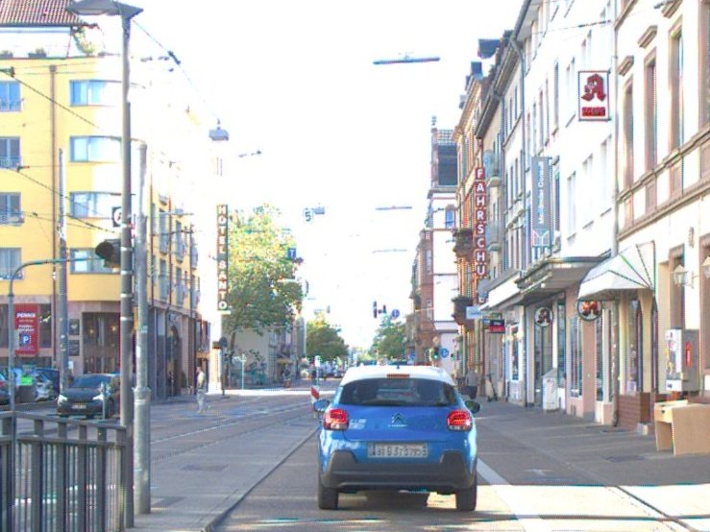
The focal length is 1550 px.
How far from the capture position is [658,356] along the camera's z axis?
3021cm

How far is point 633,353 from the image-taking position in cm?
3497

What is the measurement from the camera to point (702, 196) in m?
26.1

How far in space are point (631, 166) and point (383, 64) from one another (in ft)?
22.3

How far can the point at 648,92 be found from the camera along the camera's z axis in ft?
104

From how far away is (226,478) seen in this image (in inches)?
821

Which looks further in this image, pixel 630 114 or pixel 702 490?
pixel 630 114

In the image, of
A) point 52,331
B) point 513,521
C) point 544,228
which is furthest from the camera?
point 52,331

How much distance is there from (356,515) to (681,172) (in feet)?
46.0

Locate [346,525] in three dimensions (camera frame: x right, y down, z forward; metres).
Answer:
(-0.08, 2.43, 15.16)

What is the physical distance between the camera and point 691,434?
24.7 meters

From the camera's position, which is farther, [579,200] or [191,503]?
[579,200]

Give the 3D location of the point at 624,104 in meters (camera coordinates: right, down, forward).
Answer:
(6.08, -3.48, 35.09)

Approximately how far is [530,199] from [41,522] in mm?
48071

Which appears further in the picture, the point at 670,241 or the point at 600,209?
the point at 600,209

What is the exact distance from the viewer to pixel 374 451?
1529 centimetres

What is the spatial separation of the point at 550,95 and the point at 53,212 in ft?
126

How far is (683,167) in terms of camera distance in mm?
27836

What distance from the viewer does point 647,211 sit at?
3169 centimetres

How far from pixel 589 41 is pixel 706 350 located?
16.6m

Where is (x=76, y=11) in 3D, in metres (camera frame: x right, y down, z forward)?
(-2.51, -2.19, 14.33)

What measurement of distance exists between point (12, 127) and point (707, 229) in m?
60.5

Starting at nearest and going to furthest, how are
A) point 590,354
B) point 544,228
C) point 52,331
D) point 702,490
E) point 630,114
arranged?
point 702,490 → point 630,114 → point 590,354 → point 544,228 → point 52,331
